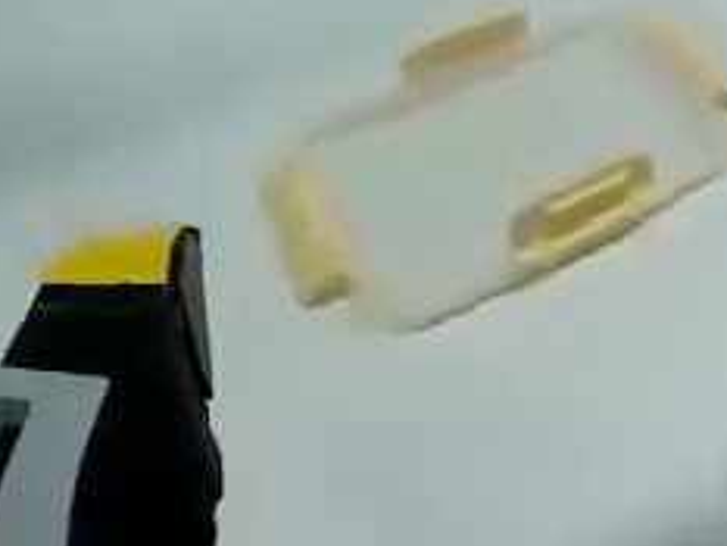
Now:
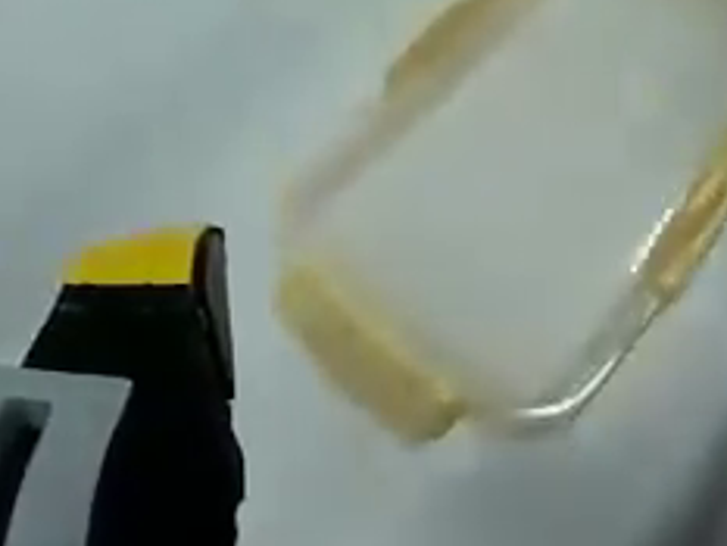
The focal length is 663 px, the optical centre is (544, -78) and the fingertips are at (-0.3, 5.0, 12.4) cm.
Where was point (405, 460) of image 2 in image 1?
[296, 310]
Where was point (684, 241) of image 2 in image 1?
[551, 239]
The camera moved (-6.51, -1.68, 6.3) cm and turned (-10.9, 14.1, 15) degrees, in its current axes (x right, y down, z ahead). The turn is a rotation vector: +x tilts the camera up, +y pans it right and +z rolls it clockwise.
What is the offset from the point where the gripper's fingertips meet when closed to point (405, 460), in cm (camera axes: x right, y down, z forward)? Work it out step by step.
In image 1: (296, 310)
Lens distortion: too large to triangulate
Depth by eye ≈ 13.1 cm
Right of the camera ≈ -3.7 cm
Down from the camera ≈ 14.4 cm
Offset = (right, down, depth) − fingertips = (-3.7, 14.4, 13.1) − (-0.3, 5.0, 12.4) = (-3.4, 9.4, 0.7) cm
Between the fingers? no
